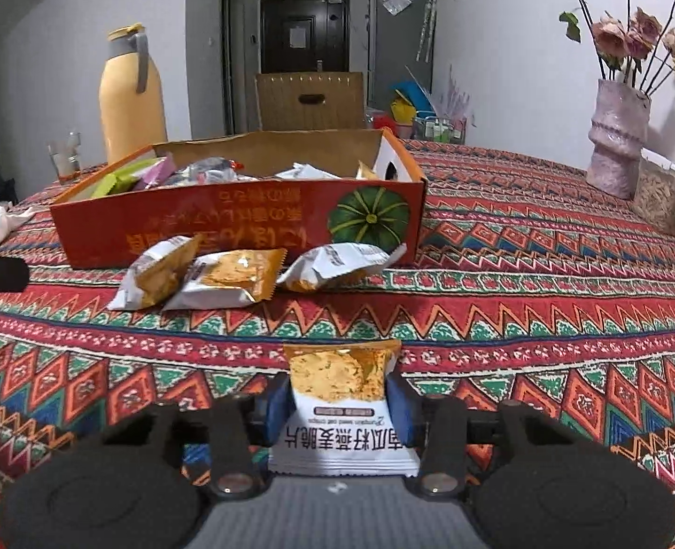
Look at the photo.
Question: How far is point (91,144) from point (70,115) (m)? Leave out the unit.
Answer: 0.420

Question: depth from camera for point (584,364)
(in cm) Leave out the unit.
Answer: 18.0

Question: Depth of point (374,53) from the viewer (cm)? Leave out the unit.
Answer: 262.4

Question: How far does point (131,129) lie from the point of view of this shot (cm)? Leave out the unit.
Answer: 57.5

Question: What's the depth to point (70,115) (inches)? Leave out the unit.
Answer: 93.6

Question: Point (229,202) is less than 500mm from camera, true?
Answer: Yes

